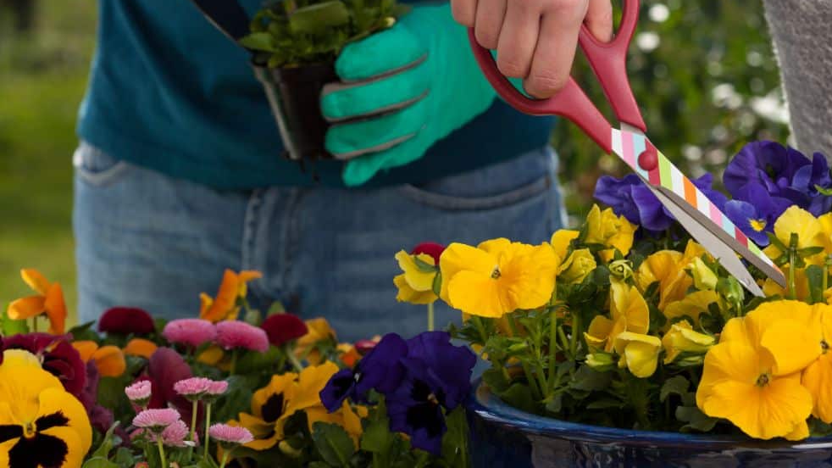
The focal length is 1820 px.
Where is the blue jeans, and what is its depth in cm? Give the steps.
Pixel: (290, 237)
Endpoints: (78, 249), (562, 221)
Span in pixels = √((562 − 78)² + (249 − 221)²) = 485 px
Actual span ≈ 41.1 cm
Distance = focal length × actual span ÷ span in pixels = 1820 × 41.1 ÷ 485 = 154.2 cm
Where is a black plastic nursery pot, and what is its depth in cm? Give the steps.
Pixel: (298, 106)
Endpoints: (289, 68), (310, 158)
Span in pixels = √((310 − 289)² + (158 − 68)²) = 92 px
Actual span ≈ 6.7 cm
Distance = focal length × actual span ÷ span in pixels = 1820 × 6.7 ÷ 92 = 132.5 cm
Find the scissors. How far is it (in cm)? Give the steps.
Pixel: (635, 140)
Endpoints: (469, 30), (781, 286)
Span in pixels = √((781 − 469)² + (286 − 30)²) = 404 px
Actual span ≈ 22.1 cm
Distance = focal length × actual span ÷ span in pixels = 1820 × 22.1 ÷ 404 = 99.6 cm
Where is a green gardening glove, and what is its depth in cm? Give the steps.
Pixel: (402, 91)
Endpoints: (337, 157), (466, 30)
Span in pixels = √((466 − 337)² + (157 − 30)²) = 181 px
Actual span ≈ 13.4 cm
Distance = focal length × actual span ÷ span in pixels = 1820 × 13.4 ÷ 181 = 134.7 cm
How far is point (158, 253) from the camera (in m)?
1.55
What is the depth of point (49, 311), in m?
1.19
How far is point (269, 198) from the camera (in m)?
1.52
